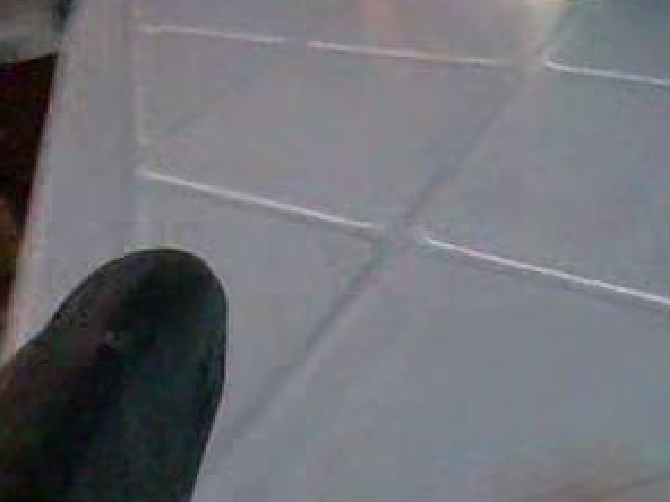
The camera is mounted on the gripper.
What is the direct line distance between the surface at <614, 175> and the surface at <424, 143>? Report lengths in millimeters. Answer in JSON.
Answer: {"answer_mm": 62}
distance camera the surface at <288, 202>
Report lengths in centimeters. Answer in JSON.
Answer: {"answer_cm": 26.6}
